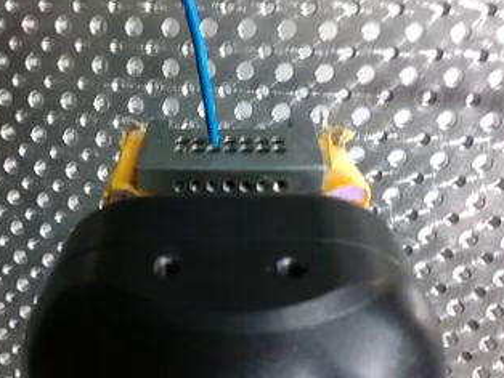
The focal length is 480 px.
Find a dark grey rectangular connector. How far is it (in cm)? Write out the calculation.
Location: (265, 160)
Edges: (140, 156), (321, 156)
Size in the image = 321 − 140 = 181 px
Actual size ≈ 4.3 cm
Depth = focal length × actual size / size in the image = 480 × 4.3 / 181 = 11.4 cm
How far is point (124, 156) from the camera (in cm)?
12.1
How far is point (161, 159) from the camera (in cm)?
11.2
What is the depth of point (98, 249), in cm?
7.6
